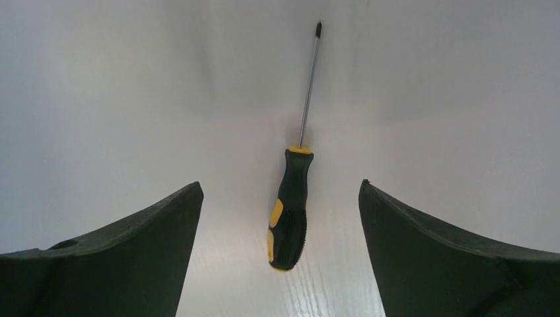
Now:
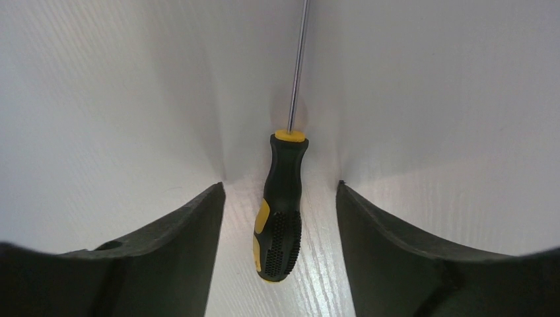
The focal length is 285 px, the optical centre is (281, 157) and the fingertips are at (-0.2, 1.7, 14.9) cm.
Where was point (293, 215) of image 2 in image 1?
[301, 213]
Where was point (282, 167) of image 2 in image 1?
[294, 173]
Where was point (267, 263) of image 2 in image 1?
[279, 252]
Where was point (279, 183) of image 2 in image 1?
[290, 186]
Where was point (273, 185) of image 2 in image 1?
[286, 187]
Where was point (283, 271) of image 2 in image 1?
[292, 259]
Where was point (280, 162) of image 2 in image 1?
[292, 169]
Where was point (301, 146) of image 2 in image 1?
[308, 158]
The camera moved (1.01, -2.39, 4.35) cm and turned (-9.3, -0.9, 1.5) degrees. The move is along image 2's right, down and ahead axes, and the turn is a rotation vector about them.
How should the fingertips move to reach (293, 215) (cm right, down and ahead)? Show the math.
Match in image 1: (301, 213)
Lens distortion: small
Without the rotation = (301, 213) rotated by (9.3, 0.9, -1.5) degrees = (306, 165)
Disparity in y = 165 − 215 = -50 px
Pixels from centre = 165 − 157 = 8 px
Depth = (focal length × move down − pixels from centre × move ahead) ÷ disparity = (285 × (-2.39) − 8 × 4.35) ÷ (-50) = (-681.15 − 34.8) ÷ (-50) = -715.95 ÷ (-50) = 14.3 cm
Right of the camera = (x − centre x) × depth ÷ focal length = (293 − 281) × 14.3 ÷ 285 = 0.6 cm
Down from the camera = (y − centre y) × depth ÷ focal length = (215 − 157) × 14.3 ÷ 285 = 2.9 cm
Offset = (right, down, depth) − fingertips = (0.6, 2.9, 14.3) − (-0.2, 1.7, 14.9) = (0.8, 1.2, -0.6) cm
Would closing now pinch that exact spot? yes
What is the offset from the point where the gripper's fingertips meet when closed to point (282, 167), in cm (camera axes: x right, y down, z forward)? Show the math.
Match in image 1: (294, 173)
Lens distortion: small
Without the rotation = (294, 173) rotated by (9.3, 0.9, -1.5) degrees = (298, 126)
Disparity in y = 126 − 167 = -41 px
Pixels from centre = 126 − 157 = -31 px
Depth = (focal length × move down − pixels from centre × move ahead) ÷ disparity = (285 × (-2.39) − (-31) × 4.35) ÷ (-41) = (-681.15 − (-134.85)) ÷ (-41) = -546.3 ÷ (-41) = 13.3 cm
Right of the camera = (x − centre x) × depth ÷ focal length = (282 − 281) × 13.3 ÷ 285 = 0.0 cm
Down from the camera = (y − centre y) × depth ÷ focal length = (167 − 157) × 13.3 ÷ 285 = 0.5 cm
Offset = (right, down, depth) − fingertips = (0.0, 0.5, 13.3) − (-0.2, 1.7, 14.9) = (0.2, -1.2, -1.6) cm
Would closing now pinch that exact spot? no
